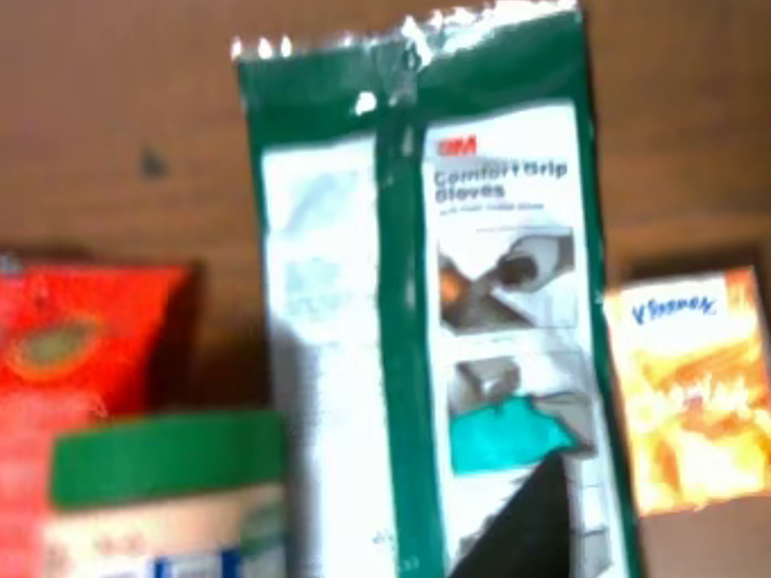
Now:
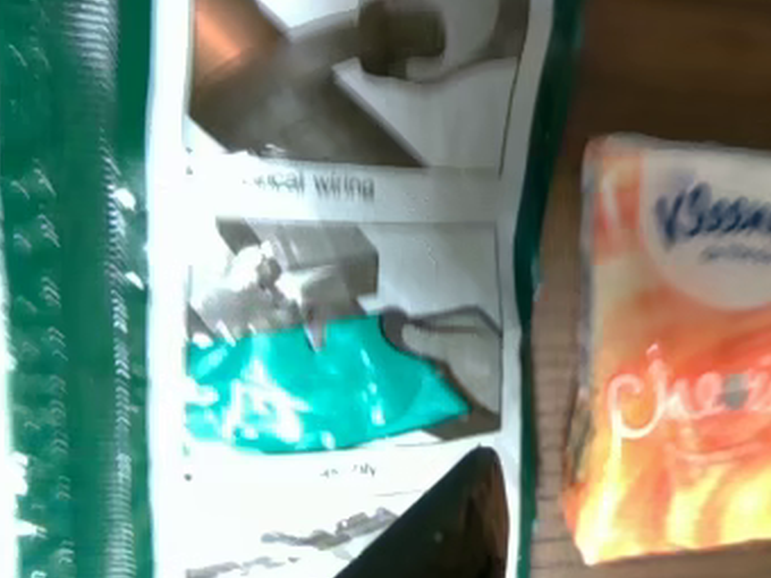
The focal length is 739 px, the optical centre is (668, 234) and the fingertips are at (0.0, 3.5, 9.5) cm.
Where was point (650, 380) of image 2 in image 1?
[645, 396]
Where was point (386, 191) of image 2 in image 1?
[521, 339]
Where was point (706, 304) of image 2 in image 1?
[663, 354]
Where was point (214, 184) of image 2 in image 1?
[452, 349]
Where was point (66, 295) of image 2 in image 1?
[406, 412]
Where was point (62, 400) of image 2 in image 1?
[406, 460]
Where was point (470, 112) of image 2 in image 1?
[554, 296]
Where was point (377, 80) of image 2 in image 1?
[510, 290]
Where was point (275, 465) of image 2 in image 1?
[490, 480]
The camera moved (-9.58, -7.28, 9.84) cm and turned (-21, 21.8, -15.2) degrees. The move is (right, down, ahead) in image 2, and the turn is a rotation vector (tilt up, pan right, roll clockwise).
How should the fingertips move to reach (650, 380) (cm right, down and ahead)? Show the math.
In image 1: (645, 396)
Lens distortion: small
With the camera's turn undone = (645, 396) rotated by (21, -21.8, 15.2) degrees = (338, 71)
Shift in x = 338 − 650 = -312 px
Pixels from centre = 338 − 668 = -330 px
Depth = (focal length × move right − pixels from centre × move ahead) / shift = (739 × (-9.58) − (-330) × 9.84) / (-312) = (-7079.62 − (-3247.2)) / (-312) = -3832.42 / (-312) = 12.3 cm
Right of the camera = (x − centre x) × depth / focal length = (650 − 668) × 12.3 / 739 = -0.3 cm
Down from the camera = (y − centre y) × depth / focal length = (380 − 234) × 12.3 / 739 = 2.4 cm
From the fingertips = (right, down, depth) − fingertips = (-0.3, 2.4, 12.3) − (0.0, 3.5, 9.5) = (-0.3, -1.1, 2.8) cm
Between the fingers? no
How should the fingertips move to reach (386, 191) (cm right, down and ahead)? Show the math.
In image 1: (521, 339)
Lens distortion: small
With the camera's turn undone = (521, 339) rotated by (21, -21.8, 15.2) degrees = (189, -37)
Shift in y = -37 − 191 = -228 px
Pixels from centre = -37 − 234 = -271 px
Depth = (focal length × move down − pixels from centre × move ahead) / shift = (739 × (-7.28) − (-271) × 9.84) / (-228) = (-5379.92 − (-2666.64)) / (-228) = -2713.28 / (-228) = 11.9 cm
Right of the camera = (x − centre x) × depth / focal length = (386 − 668) × 11.9 / 739 = -4.5 cm
Down from the camera = (y − centre y) × depth / focal length = (191 − 234) × 11.9 / 739 = -0.7 cm
From the fingertips = (right, down, depth) − fingertips = (-4.5, -0.7, 11.9) − (0.0, 3.5, 9.5) = (-4.5, -4.2, 2.4) cm
Between the fingers? no
